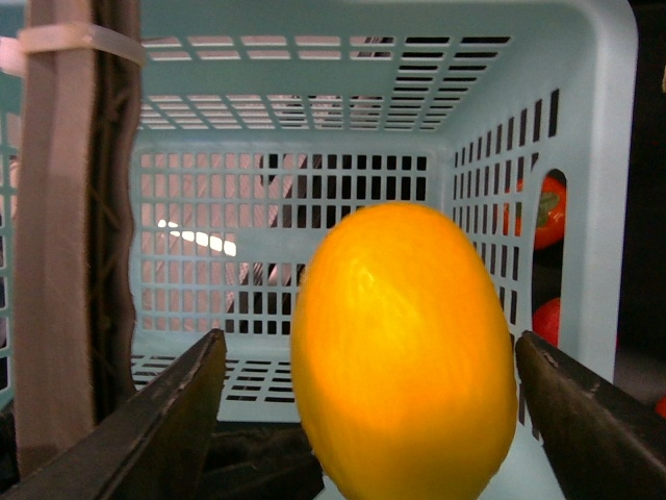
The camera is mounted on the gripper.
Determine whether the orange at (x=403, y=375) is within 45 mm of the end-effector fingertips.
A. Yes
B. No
A. Yes
